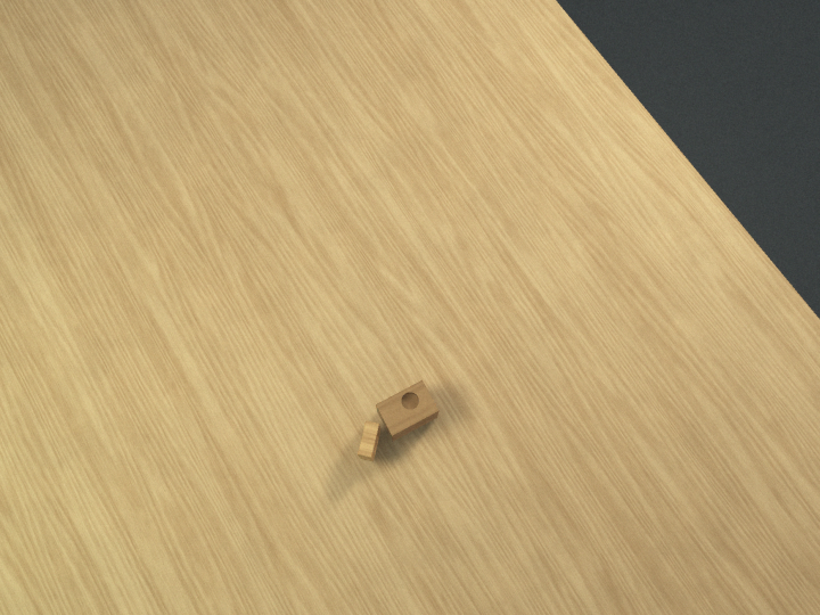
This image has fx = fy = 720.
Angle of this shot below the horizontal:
73 degrees
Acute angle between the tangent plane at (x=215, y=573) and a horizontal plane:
0 degrees
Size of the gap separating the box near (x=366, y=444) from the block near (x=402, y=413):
0.006 meters
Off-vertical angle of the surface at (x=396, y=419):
90 degrees
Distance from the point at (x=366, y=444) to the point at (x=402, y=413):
0.058 meters
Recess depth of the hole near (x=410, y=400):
0.010 meters
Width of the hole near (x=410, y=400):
0.022 meters
